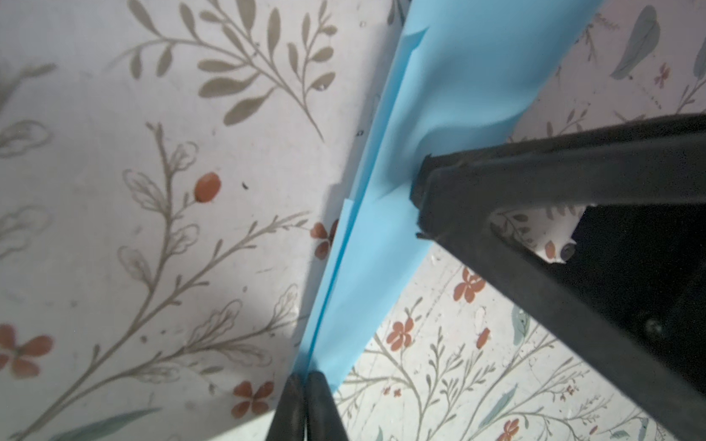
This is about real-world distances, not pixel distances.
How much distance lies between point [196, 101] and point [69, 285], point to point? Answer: Around 5.2 cm
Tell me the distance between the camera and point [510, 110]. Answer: Around 11.4 cm
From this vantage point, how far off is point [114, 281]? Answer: Around 6.3 cm
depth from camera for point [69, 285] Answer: Around 5.8 cm
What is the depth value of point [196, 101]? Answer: Around 6.5 cm
